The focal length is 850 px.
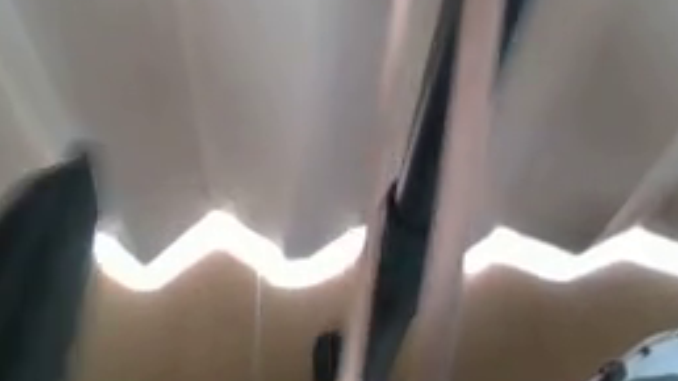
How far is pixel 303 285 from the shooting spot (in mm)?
1040

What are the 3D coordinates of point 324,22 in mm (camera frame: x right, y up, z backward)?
(-12, 148, -758)

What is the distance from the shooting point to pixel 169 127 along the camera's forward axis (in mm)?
881

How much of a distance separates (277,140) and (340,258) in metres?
0.20

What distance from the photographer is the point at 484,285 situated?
1.09m

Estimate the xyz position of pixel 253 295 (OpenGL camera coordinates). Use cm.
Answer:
(-10.3, -12.8, -103.4)

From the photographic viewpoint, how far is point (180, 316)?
102.0 centimetres

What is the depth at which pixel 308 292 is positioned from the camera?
1038mm

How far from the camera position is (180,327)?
1.01 meters

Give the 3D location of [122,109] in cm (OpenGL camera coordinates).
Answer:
(-21.2, 8.0, -84.1)

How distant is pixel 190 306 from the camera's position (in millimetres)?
1025

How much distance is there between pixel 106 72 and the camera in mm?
778

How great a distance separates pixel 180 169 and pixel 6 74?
10.21 inches

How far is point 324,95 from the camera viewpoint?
864 millimetres

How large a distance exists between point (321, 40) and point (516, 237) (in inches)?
17.29
